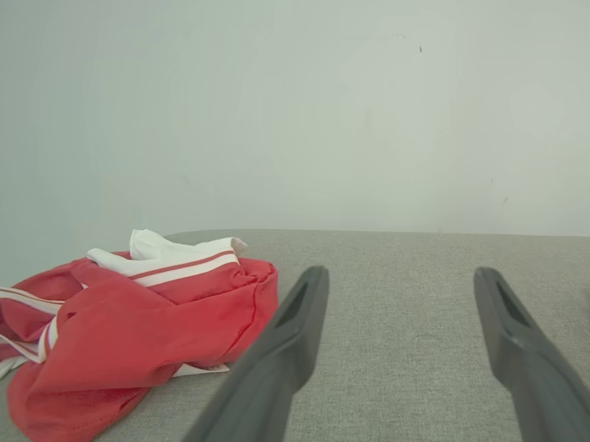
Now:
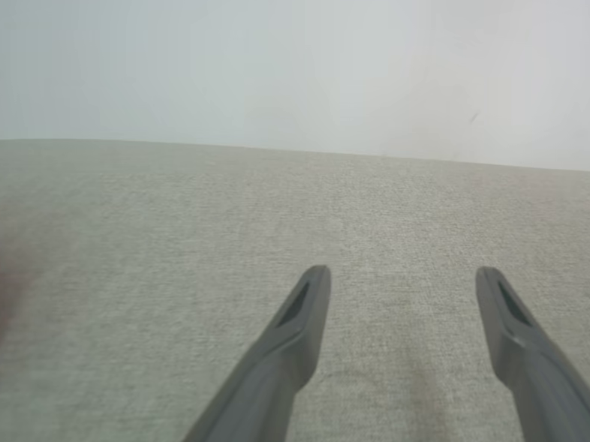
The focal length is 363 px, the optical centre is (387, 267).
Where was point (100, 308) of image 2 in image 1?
hidden
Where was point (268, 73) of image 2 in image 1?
[359, 180]
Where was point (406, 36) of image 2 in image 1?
[452, 150]
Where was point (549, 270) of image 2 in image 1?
[535, 297]
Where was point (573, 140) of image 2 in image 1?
[587, 211]
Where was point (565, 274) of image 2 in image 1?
[545, 299]
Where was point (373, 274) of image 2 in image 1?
[436, 297]
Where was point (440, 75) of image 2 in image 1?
[477, 173]
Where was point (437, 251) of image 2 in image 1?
[470, 287]
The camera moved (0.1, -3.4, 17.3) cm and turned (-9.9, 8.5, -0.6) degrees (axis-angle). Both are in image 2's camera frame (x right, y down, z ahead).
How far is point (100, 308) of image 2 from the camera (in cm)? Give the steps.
Match in image 1: hidden, so can't triangulate
Estimated depth ≈ 14.1 cm
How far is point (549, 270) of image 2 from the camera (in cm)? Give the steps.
Match in image 1: (535, 297)
Lens distortion: small
With the camera's turn undone = (535, 297) rotated by (9.9, -8.5, 0.6) degrees = (475, 235)
Disparity in x = 475 - 549 = -74 px
Pixels from centre = 475 - 387 = 88 px
Depth = (focal length × move right - pixels from centre × move ahead) / disparity = (363 × 0.1 - 88 × 17.3) / (-74) = (36.3 - 1522.4) / (-74) = -1486.1 / (-74) = 20.1 cm
